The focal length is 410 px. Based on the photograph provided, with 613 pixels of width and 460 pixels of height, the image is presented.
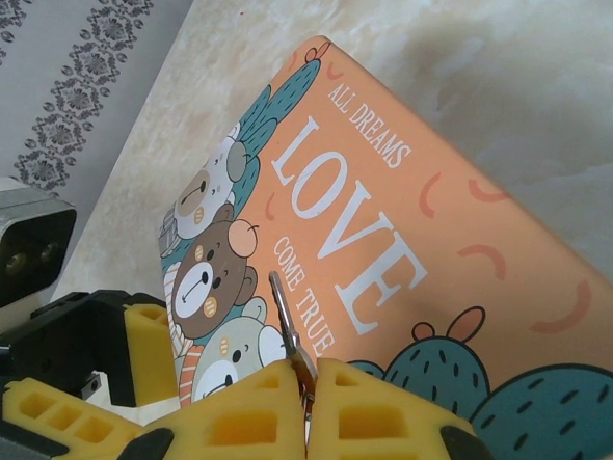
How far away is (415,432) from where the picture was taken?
0.062 meters

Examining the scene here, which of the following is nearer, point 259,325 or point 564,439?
point 564,439

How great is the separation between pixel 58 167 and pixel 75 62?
6.20 inches

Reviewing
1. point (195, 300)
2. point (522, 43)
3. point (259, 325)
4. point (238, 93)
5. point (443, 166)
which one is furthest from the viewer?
point (238, 93)

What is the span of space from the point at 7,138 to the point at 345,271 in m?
0.639

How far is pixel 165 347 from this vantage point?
209 mm

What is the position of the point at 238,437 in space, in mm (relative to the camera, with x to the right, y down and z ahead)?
(-12, 37, 71)

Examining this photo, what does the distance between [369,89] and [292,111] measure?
37 mm

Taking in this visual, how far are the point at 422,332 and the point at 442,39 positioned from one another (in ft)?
0.613

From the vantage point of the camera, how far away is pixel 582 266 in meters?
0.080

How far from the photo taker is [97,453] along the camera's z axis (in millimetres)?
130

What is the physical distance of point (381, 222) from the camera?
0.114m

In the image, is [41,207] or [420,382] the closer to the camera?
[420,382]

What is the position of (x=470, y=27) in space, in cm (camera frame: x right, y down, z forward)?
(8.5, -10.6, 21.3)

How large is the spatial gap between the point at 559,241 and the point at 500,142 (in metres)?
0.107

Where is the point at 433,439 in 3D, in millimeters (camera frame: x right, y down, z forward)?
(19, 31, 61)

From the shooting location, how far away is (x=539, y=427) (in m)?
0.076

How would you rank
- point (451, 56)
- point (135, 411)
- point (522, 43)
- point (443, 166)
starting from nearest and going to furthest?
point (443, 166), point (522, 43), point (451, 56), point (135, 411)

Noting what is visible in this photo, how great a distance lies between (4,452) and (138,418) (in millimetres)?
198

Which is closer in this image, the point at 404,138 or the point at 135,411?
the point at 404,138

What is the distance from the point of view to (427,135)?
0.377 ft

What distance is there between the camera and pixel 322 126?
14.7 centimetres

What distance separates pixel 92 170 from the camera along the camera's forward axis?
63.8 cm
